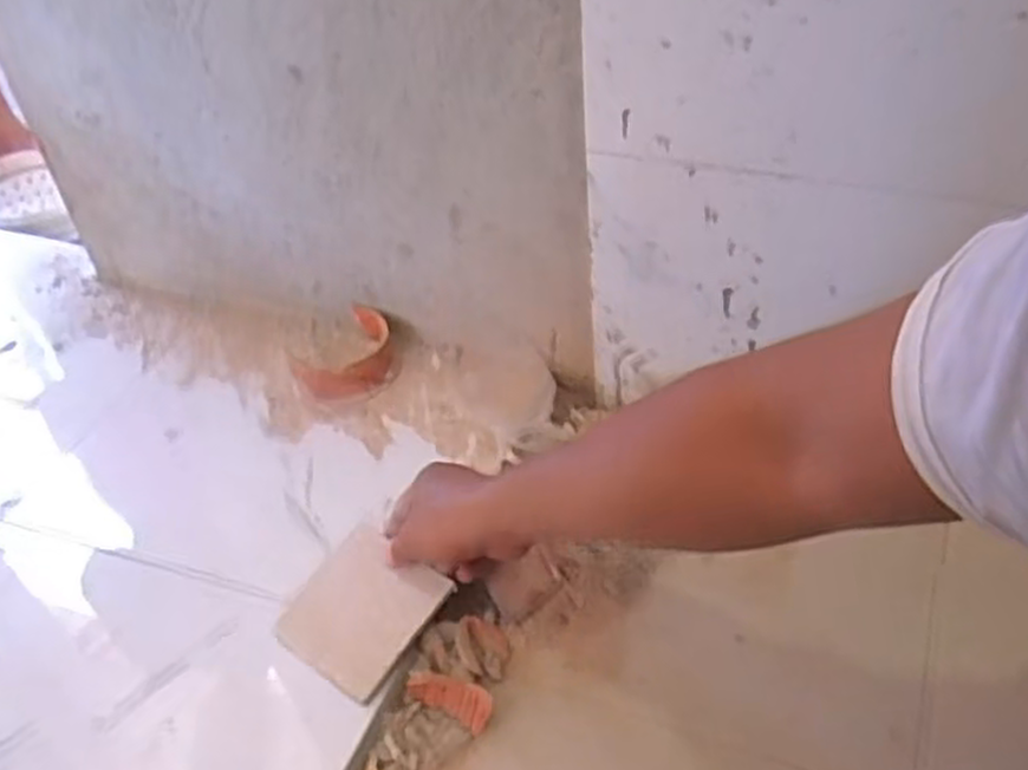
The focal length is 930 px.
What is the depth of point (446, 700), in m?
0.637
